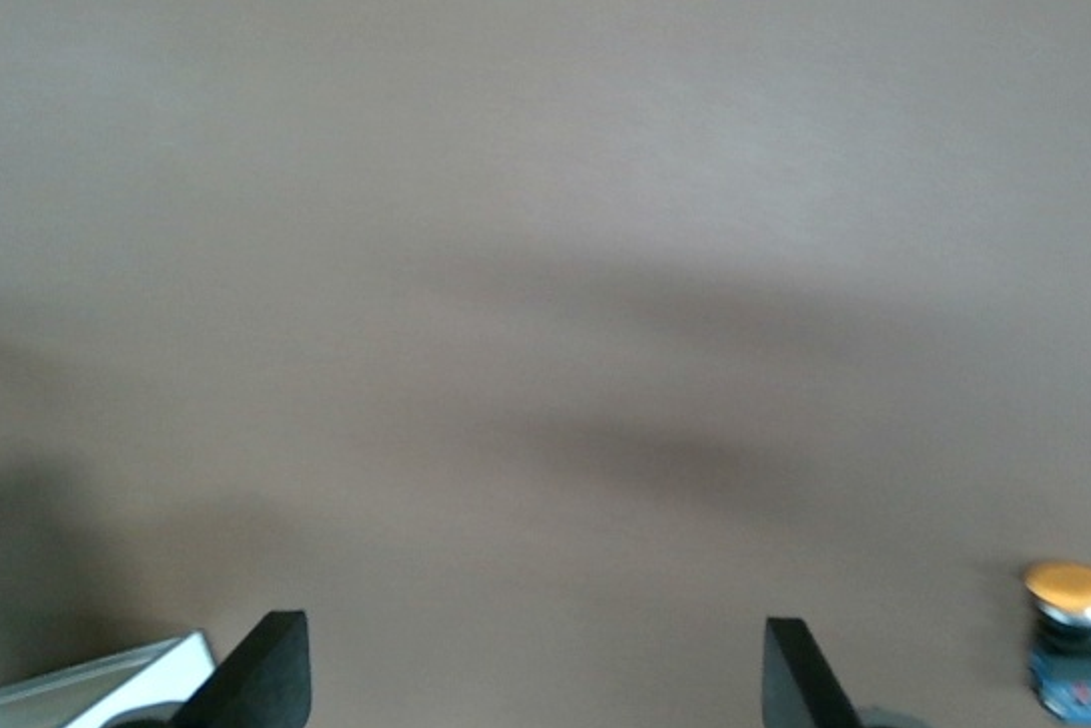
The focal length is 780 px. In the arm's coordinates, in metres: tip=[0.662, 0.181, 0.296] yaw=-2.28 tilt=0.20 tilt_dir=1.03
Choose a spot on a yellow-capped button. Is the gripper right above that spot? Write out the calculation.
Yellow-capped button: at (1073, 636)
Where the gripper would land: (669, 381)
Gap right in the image ≈ 0.219 m
Gap up in the image ≈ -0.129 m
Image right, in the arm's axes = (cos(yaw), sin(yaw)) = (cos(-2.28), sin(-2.28)) = (-0.651, -0.759)
Image up, in the arm's axes = (-sin(yaw), cos(yaw)) = (0.759, -0.651)
Move = gap right × image right + gap up × image up = 0.219 × (-0.651, -0.759) + (-0.129) × (0.759, -0.651) = (-0.240, -0.082) m
New position = tip + move = (0.662, 0.181) + (-0.240, -0.082) = (0.422, 0.099) m
Distance to move = √((-0.240)² + (-0.082)²) = 0.254 m
Lined up (within 0.02 m)? 0.254 ≥ 0.02, so no
